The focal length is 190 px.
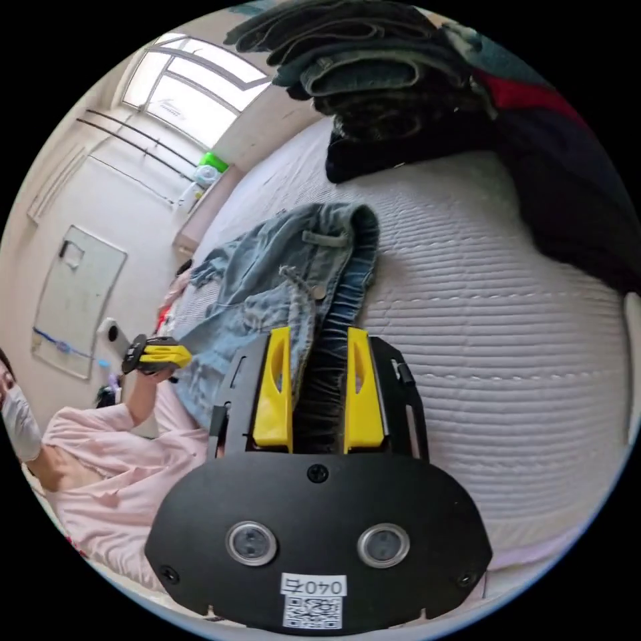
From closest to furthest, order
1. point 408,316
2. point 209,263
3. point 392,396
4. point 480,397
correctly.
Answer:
point 392,396, point 480,397, point 408,316, point 209,263

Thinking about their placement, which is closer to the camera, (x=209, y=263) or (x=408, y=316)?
(x=408, y=316)

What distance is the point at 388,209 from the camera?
0.240 meters

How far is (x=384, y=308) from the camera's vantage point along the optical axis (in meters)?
0.193

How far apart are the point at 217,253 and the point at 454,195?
77.9 centimetres

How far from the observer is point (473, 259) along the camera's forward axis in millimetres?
145

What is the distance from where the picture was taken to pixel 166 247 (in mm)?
1580

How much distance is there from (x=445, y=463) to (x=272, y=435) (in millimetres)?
148

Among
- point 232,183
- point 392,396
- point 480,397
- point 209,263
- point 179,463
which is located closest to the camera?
point 392,396

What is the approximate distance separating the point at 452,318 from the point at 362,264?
117 millimetres

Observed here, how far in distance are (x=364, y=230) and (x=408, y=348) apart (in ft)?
0.478

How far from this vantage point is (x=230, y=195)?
68.09 inches

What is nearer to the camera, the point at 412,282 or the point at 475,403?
the point at 475,403

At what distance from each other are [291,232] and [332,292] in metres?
0.113

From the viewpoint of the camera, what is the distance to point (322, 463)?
4.7 centimetres

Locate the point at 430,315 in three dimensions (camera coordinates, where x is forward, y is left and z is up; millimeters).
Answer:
(160, -106, 12)

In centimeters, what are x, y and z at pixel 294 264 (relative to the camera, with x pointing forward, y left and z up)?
(26.5, 3.5, 9.4)

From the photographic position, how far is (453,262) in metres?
0.159

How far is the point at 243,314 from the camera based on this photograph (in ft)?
1.075

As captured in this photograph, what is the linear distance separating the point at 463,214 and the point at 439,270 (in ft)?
0.305

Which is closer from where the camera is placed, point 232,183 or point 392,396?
point 392,396

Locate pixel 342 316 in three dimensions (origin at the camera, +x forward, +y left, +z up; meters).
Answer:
(0.211, -0.027, 0.013)

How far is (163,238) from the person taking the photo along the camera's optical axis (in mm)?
1537
